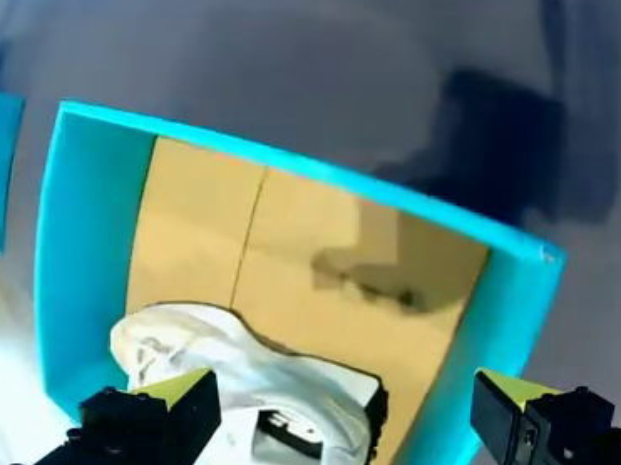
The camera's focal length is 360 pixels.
1. Determine whether the spot at pixel (164, 228) is positioned at a distance of less than 23 cm from the camera. (Y/N)
N
2. Determine whether the spot at pixel (404, 293) is positioned at a distance of less than 20 cm from the camera. (Y/N)
N
3. Determine whether the spot at pixel (431, 79) is positioned at a distance of less than 45 cm from the camera. (Y/N)
Y
4. Determine whether the spot at pixel (193, 151) is positioned at a distance of less than 80 cm from the camera. (Y/N)
Y
5. Determine whether the spot at pixel (223, 40) is positioned at a distance of less than 70 cm from the camera. (Y/N)
Y
6. Determine whether the spot at pixel (506, 198) is positioned at a distance of less than 40 cm from the camera. (Y/N)
Y
